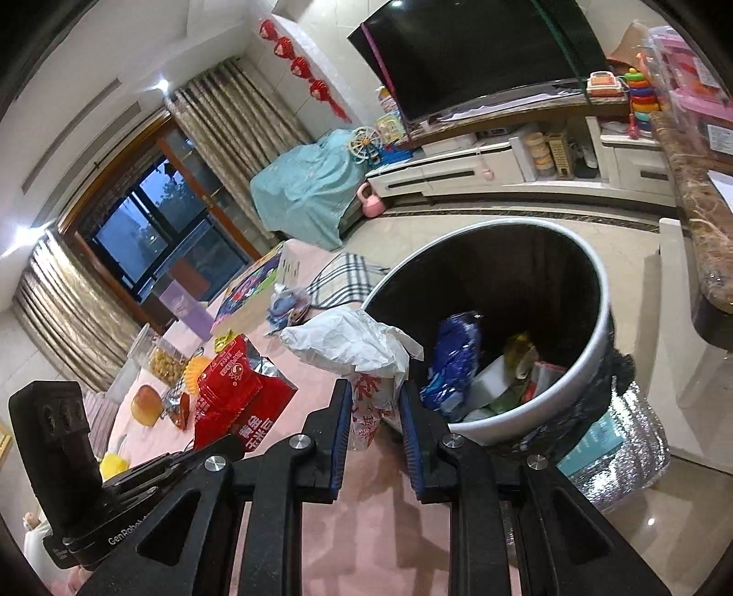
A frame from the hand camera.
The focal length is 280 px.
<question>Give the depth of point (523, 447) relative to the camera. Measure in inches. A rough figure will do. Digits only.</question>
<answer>4</answer>
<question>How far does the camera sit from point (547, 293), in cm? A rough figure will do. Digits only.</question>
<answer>23</answer>
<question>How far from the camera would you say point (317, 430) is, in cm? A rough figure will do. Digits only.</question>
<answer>9</answer>
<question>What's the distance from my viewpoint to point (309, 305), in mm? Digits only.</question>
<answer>384</answer>
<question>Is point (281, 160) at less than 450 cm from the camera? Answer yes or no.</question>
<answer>Yes</answer>
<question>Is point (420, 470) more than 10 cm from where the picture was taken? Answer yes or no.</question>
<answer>No</answer>
